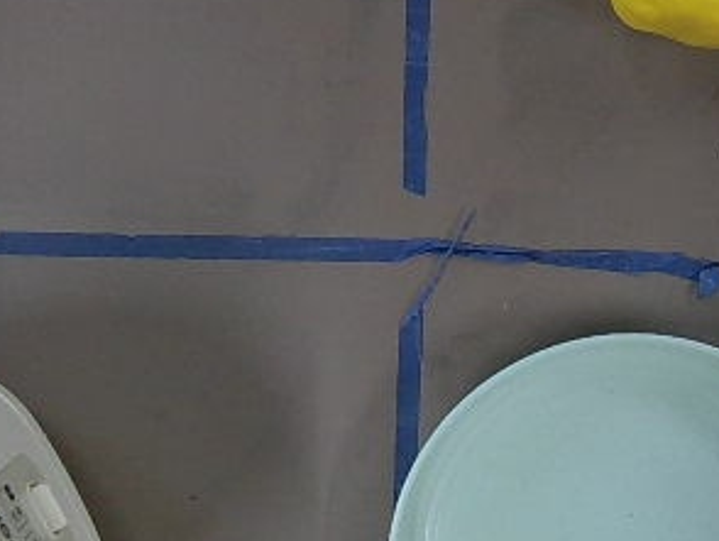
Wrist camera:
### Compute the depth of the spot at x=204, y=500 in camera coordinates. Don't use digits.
forty-nine centimetres

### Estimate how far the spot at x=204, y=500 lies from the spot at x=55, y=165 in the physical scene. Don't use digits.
sixteen centimetres

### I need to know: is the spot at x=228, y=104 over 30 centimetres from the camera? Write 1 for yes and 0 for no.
1

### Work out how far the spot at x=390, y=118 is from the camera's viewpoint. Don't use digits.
forty-eight centimetres

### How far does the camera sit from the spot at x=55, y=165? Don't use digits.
forty-eight centimetres

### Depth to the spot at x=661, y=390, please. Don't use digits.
forty-eight centimetres

